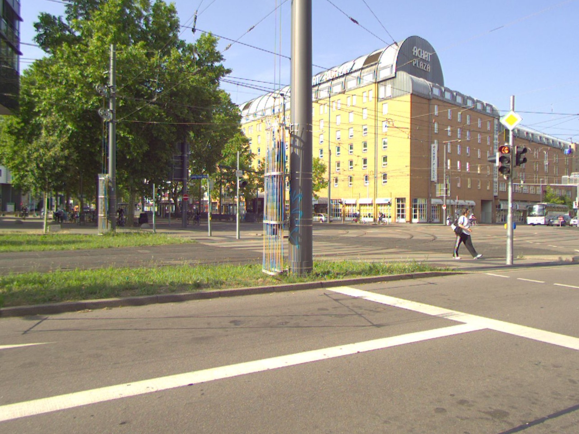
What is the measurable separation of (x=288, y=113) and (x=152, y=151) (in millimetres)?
33861

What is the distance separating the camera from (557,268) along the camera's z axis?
36.8 ft

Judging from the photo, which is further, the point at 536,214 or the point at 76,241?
the point at 536,214

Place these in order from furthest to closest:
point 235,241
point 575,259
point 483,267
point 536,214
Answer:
point 536,214 → point 235,241 → point 575,259 → point 483,267

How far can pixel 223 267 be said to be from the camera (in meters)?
10.9

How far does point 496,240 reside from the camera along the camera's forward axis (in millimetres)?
24020

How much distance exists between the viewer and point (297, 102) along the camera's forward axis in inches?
344

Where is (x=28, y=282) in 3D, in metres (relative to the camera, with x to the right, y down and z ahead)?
(-4.89, 1.18, 8.15)

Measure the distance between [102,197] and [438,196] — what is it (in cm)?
6351

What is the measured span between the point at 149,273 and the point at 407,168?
6454 cm

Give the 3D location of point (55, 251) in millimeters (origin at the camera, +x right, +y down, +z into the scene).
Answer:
(-7811, 1115, 14491)

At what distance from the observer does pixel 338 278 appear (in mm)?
8422

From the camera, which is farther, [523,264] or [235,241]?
[235,241]

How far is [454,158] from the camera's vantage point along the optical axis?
7982 cm

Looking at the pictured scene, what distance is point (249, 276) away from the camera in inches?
317

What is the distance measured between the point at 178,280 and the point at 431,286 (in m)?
4.67

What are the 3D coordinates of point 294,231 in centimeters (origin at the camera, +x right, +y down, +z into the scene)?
(9, 27, 878)

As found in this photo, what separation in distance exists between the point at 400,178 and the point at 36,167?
55086mm

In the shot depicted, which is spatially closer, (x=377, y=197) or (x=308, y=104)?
(x=308, y=104)

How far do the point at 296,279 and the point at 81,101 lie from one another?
92.9ft

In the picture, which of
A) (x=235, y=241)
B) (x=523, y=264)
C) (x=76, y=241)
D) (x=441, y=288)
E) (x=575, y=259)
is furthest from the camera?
(x=235, y=241)

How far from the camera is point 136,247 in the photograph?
16877 millimetres

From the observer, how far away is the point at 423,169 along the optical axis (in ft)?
239
